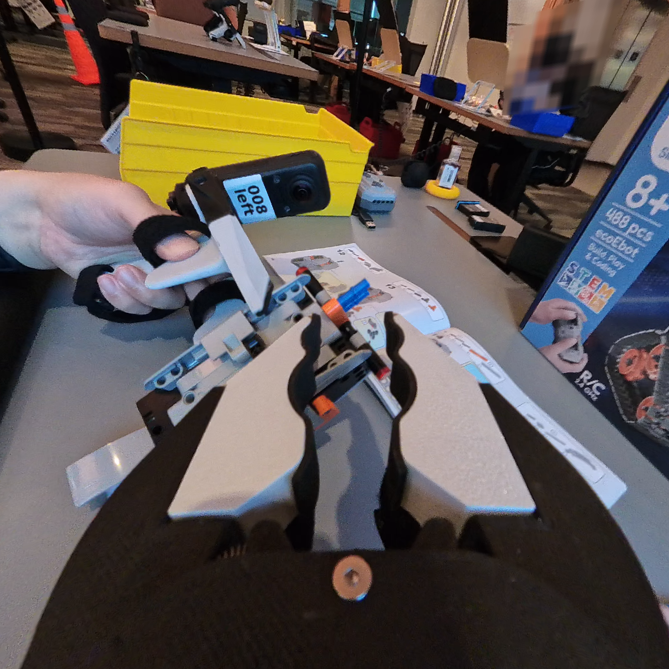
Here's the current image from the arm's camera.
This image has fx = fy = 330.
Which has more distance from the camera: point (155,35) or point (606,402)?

Point (155,35) is more distant.

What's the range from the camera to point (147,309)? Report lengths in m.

I'd estimate 0.250 m.

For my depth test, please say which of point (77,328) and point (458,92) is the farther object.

point (458,92)

